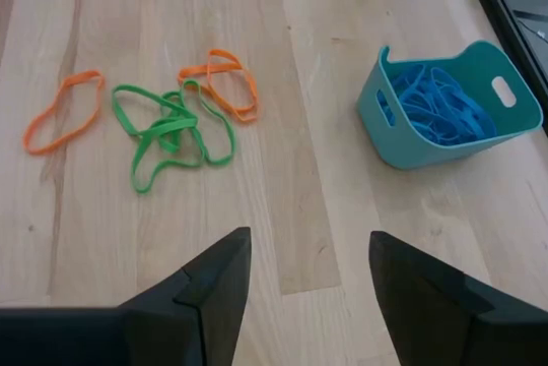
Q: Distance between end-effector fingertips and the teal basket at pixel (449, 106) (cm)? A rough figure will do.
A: 26 cm
